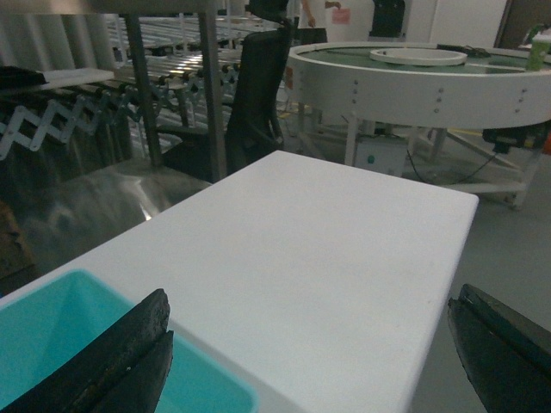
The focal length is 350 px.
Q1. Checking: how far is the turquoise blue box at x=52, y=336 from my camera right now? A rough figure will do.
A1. 0.33 meters

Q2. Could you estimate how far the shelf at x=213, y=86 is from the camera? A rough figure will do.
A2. 1.10 meters

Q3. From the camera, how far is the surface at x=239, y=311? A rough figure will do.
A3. 0.43 meters

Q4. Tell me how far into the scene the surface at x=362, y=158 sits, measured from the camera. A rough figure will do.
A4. 1.84 meters

